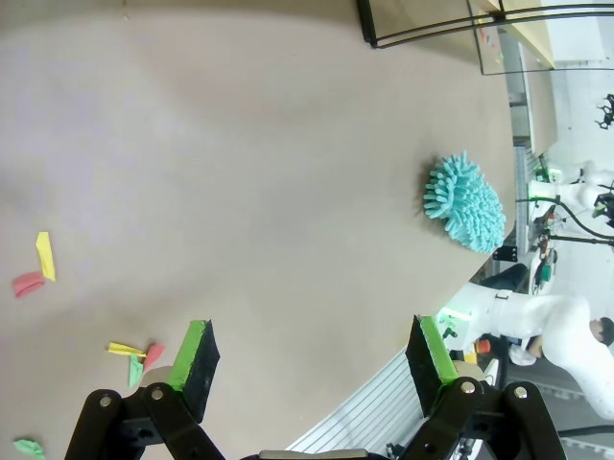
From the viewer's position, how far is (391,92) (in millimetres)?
389

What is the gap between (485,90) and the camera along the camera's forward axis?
2.037 ft

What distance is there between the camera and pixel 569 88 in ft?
5.14

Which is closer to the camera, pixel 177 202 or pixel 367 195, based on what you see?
pixel 177 202

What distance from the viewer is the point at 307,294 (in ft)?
1.07

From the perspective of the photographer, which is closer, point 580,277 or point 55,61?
point 55,61

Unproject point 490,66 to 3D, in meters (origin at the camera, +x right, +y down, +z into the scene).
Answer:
(0.414, -0.380, 0.644)

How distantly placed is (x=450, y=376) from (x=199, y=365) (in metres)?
0.08

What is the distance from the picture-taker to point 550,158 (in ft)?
6.04

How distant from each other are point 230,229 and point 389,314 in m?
0.26

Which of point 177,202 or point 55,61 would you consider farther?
point 177,202

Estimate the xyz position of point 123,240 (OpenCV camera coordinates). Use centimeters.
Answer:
(-12.1, 0.3, 20.7)

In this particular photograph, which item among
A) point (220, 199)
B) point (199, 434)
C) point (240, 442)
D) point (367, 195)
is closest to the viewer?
point (199, 434)

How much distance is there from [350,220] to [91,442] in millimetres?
314

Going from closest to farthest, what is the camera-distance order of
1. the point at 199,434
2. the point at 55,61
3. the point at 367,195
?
the point at 199,434, the point at 55,61, the point at 367,195

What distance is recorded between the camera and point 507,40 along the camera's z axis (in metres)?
1.46

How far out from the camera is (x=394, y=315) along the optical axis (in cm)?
43.8

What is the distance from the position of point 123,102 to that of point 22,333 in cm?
16.4

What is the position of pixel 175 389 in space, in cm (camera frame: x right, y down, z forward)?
(-4.1, 4.8, 9.5)

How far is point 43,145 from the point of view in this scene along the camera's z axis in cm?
16.3

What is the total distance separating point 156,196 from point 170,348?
111 millimetres

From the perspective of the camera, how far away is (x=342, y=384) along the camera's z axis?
0.38 meters

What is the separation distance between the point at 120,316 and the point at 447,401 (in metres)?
0.21
